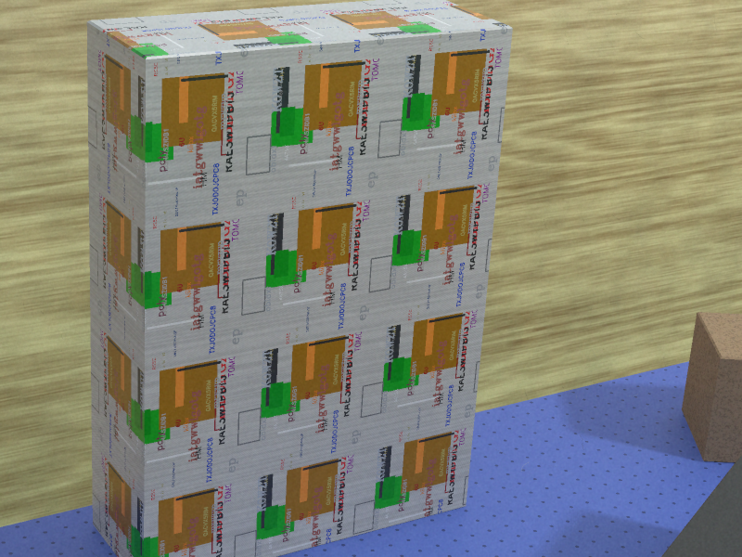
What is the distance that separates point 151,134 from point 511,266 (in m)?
0.675

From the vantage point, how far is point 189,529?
25.01 inches

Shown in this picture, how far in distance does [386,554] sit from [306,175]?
180mm

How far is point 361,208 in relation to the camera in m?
0.620

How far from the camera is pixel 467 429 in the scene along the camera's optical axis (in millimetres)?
696

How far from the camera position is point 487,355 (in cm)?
122.6

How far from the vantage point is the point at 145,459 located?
2.004 ft

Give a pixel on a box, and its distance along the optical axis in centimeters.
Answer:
(287, 269), 61.2 centimeters

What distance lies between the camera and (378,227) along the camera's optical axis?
2.061 feet

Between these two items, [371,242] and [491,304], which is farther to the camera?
[491,304]

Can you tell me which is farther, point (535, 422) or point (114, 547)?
point (535, 422)

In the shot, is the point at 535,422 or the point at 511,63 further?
the point at 511,63

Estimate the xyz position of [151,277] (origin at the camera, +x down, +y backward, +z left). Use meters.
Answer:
(-0.001, -0.581, 0.083)

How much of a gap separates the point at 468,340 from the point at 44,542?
205 mm

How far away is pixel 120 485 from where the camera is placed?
0.640 metres

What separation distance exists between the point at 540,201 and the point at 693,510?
50.2 cm

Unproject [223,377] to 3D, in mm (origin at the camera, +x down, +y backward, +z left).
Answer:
(40, -616, 60)

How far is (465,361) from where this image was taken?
0.680 m
